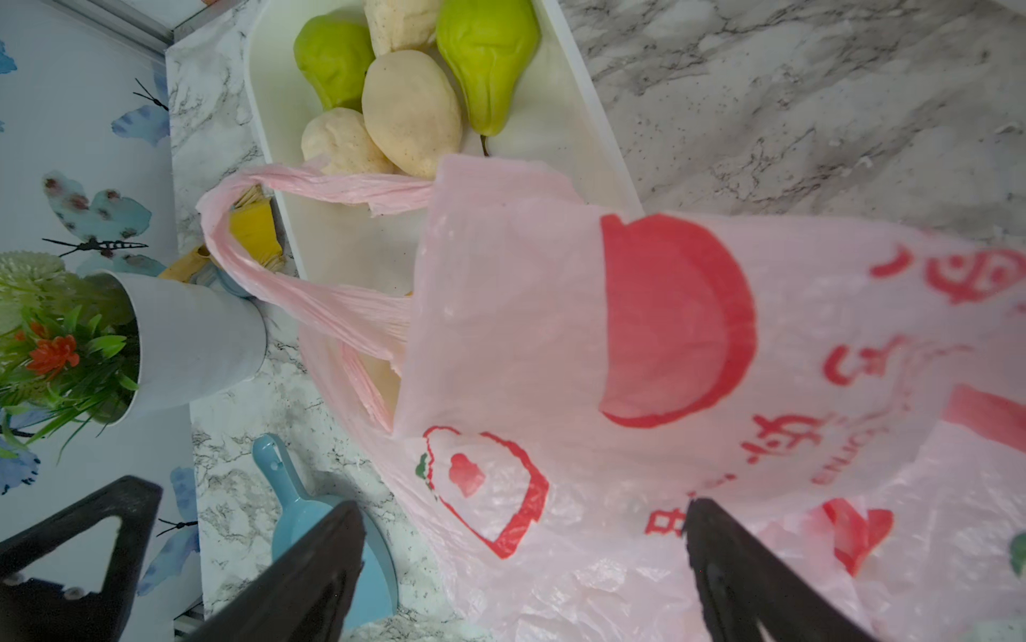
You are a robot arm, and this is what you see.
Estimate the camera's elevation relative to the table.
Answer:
28cm.
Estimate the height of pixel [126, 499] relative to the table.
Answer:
21cm.
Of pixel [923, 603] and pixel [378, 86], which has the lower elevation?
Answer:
Pixel [378, 86].
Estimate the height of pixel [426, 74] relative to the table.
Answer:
6cm.
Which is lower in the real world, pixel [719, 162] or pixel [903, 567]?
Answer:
Pixel [719, 162].
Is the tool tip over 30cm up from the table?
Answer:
No.
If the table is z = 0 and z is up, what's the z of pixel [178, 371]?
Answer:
9cm.
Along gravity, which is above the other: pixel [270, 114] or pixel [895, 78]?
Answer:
Pixel [270, 114].
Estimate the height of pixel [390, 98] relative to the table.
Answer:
7cm.
